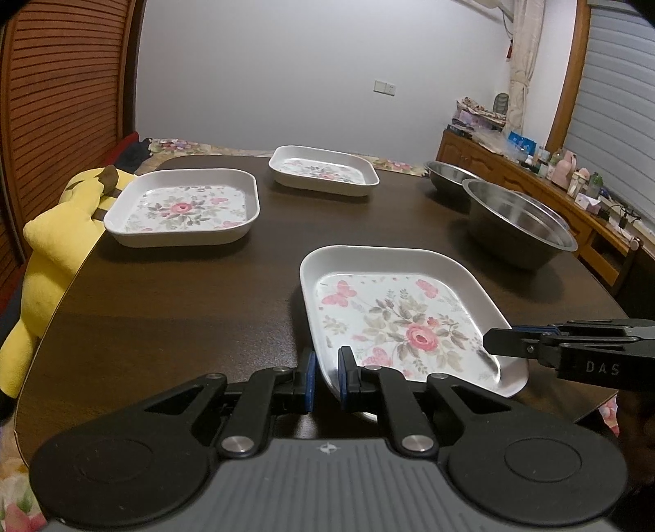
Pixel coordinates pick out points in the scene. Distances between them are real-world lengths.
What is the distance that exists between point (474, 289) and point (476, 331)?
3.7cm

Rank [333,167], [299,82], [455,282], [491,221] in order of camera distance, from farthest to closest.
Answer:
[299,82] → [333,167] → [491,221] → [455,282]

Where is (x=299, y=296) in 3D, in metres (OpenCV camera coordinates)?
(-0.024, 0.009, 0.222)

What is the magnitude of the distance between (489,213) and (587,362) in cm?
22.2

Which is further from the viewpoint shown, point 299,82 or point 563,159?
point 299,82

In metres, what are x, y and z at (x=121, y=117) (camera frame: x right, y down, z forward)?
(-0.869, -0.692, 0.893)

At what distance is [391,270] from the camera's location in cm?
25.1

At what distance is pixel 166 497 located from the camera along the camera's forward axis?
0.128ft

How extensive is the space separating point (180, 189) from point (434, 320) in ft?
1.03

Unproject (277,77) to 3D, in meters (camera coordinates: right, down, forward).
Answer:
(-0.374, -1.443, 1.738)

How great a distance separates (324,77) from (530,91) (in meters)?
1.57

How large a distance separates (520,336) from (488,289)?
121 millimetres

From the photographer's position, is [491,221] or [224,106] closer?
[491,221]

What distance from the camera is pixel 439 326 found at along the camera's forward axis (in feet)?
0.70

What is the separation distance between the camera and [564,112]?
1.35m

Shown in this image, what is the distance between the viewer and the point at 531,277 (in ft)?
1.06

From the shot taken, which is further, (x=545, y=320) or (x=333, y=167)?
(x=333, y=167)

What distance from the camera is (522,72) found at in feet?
4.95

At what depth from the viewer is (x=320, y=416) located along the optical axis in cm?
15.1

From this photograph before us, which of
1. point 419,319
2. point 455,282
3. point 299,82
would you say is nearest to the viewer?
point 419,319

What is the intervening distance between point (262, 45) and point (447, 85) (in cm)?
143.4

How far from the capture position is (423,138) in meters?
2.19

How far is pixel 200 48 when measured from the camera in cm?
147.1
